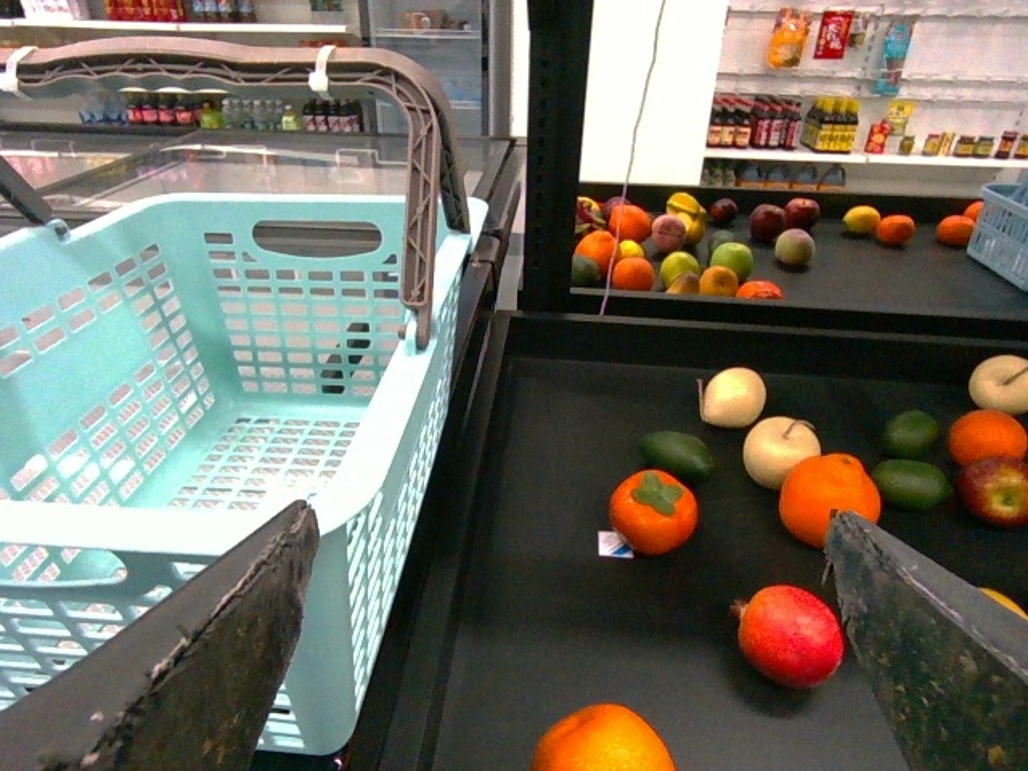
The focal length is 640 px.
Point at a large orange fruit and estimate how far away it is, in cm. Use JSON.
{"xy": [604, 738], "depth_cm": 40.9}
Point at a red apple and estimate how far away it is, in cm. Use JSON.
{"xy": [990, 482], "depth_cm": 68.6}
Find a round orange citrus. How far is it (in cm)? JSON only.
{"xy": [983, 432], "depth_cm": 75.3}
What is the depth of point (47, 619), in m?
0.23
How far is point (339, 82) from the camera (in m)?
0.27
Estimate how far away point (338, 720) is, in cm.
28.6
